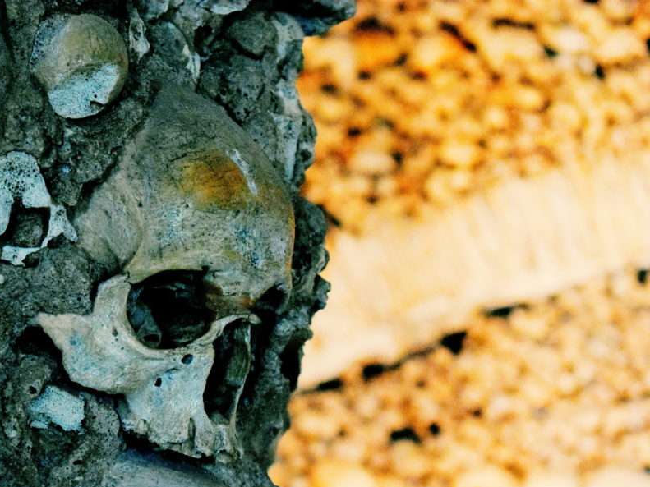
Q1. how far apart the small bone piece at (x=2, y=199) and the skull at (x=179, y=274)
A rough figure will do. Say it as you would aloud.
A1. ten centimetres

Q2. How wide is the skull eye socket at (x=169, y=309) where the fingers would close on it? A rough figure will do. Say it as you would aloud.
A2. four centimetres

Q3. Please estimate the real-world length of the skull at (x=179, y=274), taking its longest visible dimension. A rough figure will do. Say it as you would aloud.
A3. seventeen centimetres

